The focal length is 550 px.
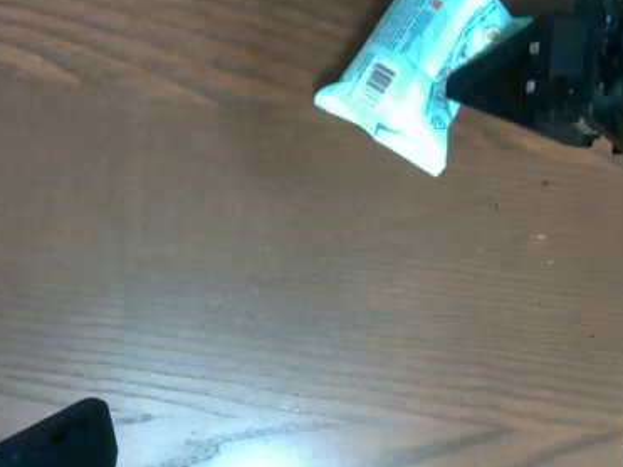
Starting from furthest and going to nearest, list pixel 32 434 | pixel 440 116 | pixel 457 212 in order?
pixel 457 212 → pixel 440 116 → pixel 32 434

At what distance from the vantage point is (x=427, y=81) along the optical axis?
12.05 inches

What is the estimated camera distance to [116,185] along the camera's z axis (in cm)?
32.2

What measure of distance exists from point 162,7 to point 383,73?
13.4 centimetres

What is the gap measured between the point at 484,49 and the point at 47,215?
264mm

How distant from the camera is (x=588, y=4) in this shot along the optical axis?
247mm

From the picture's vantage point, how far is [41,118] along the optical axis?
0.318m

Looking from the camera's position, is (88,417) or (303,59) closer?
(88,417)

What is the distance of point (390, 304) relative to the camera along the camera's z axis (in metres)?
0.336

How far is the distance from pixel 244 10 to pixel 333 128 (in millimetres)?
86

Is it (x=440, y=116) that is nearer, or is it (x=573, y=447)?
(x=440, y=116)

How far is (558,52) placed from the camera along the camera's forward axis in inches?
9.87

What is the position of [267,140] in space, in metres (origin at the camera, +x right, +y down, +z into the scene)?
(-0.025, -0.055, 0.331)

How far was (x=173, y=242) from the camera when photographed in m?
0.324

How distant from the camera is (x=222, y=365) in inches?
12.81

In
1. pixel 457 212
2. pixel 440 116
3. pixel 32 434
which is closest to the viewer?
pixel 32 434

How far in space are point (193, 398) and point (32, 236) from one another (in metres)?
0.127

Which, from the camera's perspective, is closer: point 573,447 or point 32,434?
point 32,434

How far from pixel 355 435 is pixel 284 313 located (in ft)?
0.288

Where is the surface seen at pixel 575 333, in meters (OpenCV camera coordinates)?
(0.177, 0.067, 0.349)

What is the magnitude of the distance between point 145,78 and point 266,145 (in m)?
0.077

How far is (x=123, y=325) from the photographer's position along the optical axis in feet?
1.051

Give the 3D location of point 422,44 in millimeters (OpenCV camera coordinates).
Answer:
(64, -108, 308)
